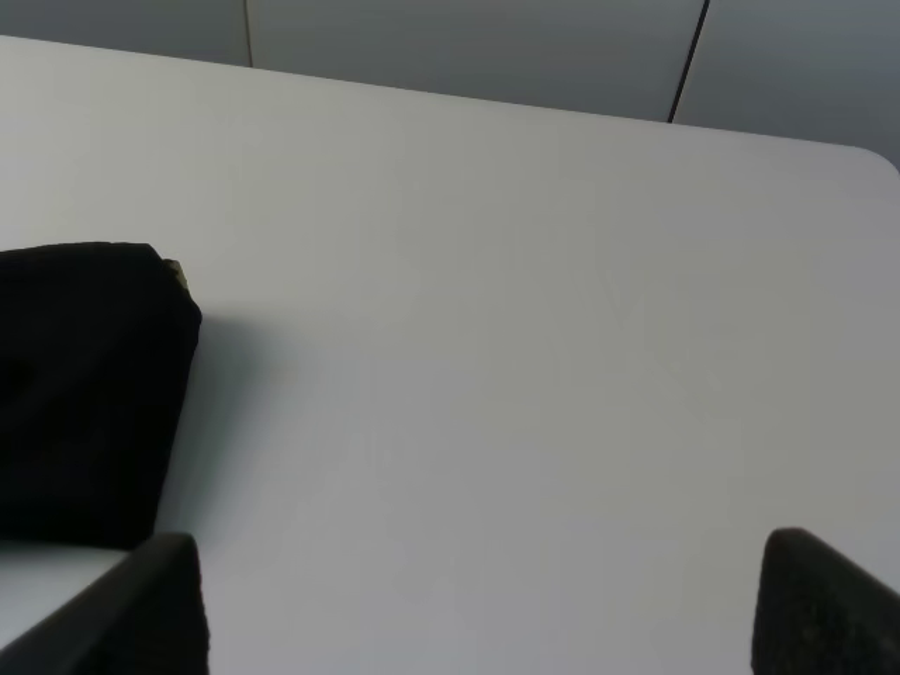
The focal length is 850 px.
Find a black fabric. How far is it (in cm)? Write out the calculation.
Pixel: (99, 317)
Opposite edges: (100, 243), (100, 546)
Size in pixels = 546 - 243 = 303 px
Real size ~ 13.9 cm
Distance from the camera = focal length * real size / size in pixels = 850 * 13.9 / 303 = 39.0 cm
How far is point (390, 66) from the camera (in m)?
0.717
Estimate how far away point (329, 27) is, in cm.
69.5
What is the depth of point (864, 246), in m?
0.587
